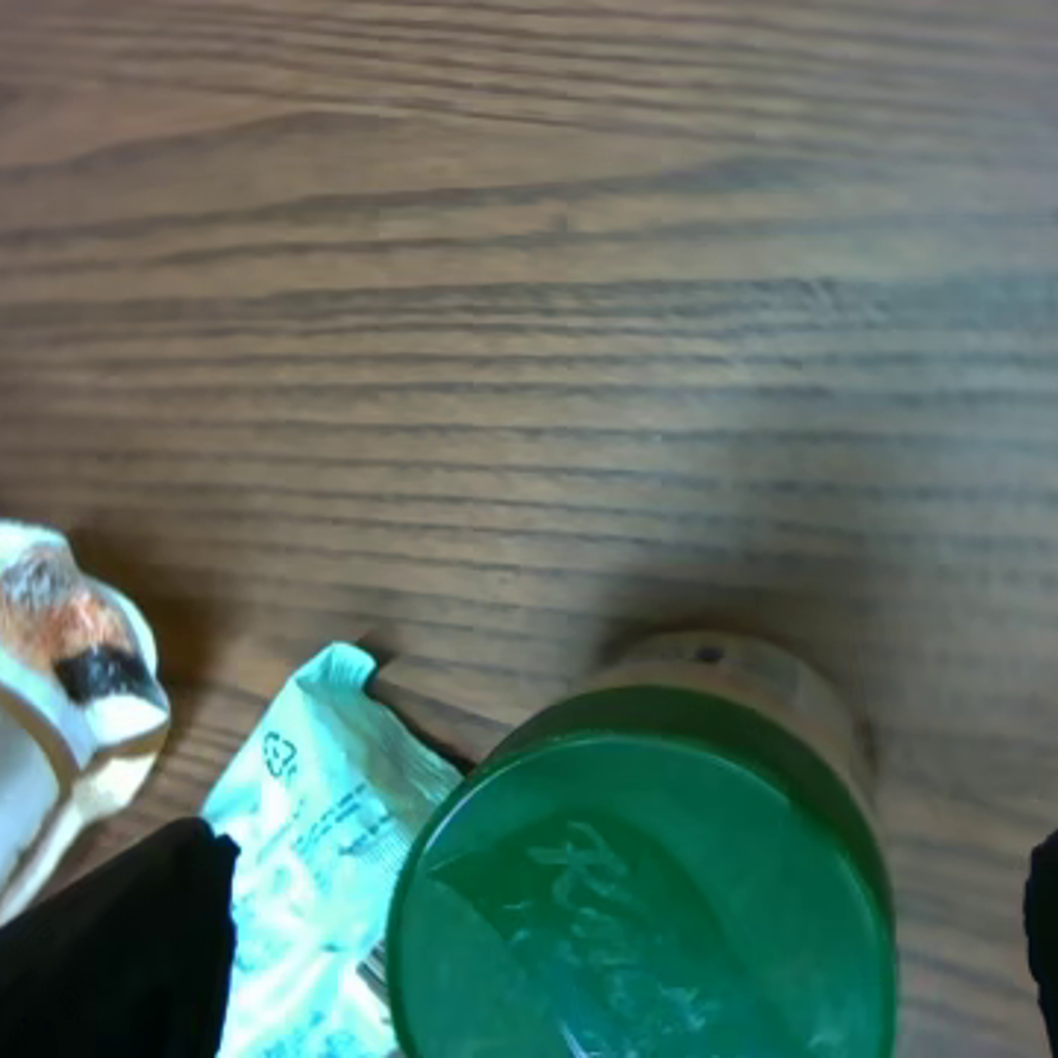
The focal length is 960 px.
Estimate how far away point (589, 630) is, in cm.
20.5
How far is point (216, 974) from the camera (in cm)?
8.2
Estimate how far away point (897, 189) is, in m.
0.191
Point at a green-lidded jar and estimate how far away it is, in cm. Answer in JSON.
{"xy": [645, 915], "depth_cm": 11.9}
